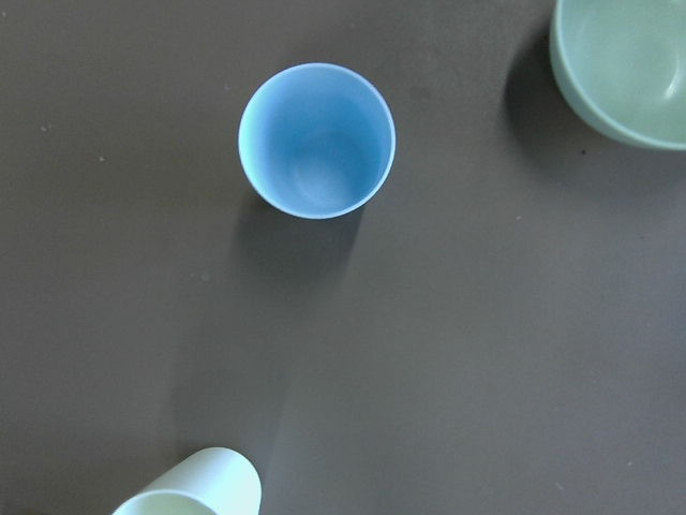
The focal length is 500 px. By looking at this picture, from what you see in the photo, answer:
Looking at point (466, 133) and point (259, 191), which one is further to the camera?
point (466, 133)

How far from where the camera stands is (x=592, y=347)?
31.6 centimetres

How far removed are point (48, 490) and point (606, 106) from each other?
445 mm

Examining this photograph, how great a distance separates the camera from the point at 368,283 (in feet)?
1.065

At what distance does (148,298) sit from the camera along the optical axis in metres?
0.334

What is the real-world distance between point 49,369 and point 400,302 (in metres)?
0.244

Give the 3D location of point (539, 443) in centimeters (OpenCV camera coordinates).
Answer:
(12.6, 12.1, 31.8)

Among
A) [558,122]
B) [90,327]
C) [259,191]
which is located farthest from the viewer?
[90,327]

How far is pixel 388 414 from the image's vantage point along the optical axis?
1.064 feet

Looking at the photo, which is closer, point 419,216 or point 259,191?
point 259,191

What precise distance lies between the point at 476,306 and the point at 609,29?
0.624 ft

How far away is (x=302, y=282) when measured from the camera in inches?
12.89

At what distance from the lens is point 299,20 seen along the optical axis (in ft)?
1.070

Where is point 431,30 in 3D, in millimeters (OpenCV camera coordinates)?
(56, -146, 321)

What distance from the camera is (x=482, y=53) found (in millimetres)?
318

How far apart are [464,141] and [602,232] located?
105 mm

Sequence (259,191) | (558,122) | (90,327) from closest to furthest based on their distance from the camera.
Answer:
1. (259,191)
2. (558,122)
3. (90,327)

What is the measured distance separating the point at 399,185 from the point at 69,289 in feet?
0.769

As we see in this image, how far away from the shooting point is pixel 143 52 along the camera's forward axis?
0.333m

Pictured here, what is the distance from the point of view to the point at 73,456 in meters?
0.339

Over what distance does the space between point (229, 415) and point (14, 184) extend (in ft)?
0.712

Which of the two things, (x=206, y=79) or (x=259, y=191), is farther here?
(x=206, y=79)

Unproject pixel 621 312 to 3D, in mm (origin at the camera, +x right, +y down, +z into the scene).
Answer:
(176, 36, 314)
